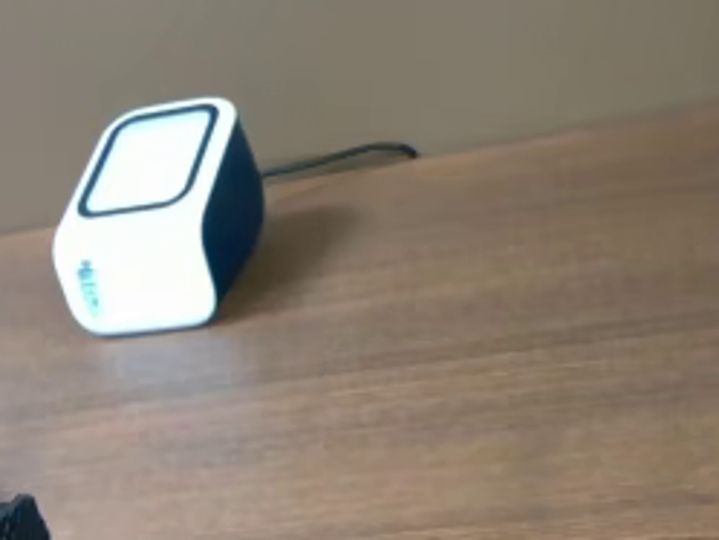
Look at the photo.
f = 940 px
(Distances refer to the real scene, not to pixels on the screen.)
- Report the point-to-point distance between the spot at pixel 434,345 and the spot at pixel 576,166.
- 17.9 centimeters
- distance camera the spot at pixel 576,166
- 55.6 centimeters
- Seen from the camera, which is farther off, the spot at pixel 434,345 or the spot at pixel 636,50?
- The spot at pixel 636,50
- What's the straight distance from the spot at pixel 636,50 over to the spot at pixel 350,151?
- 20.3 centimeters
- Between the spot at pixel 463,140 and the spot at pixel 154,73, how far is it?
- 20.9 centimeters
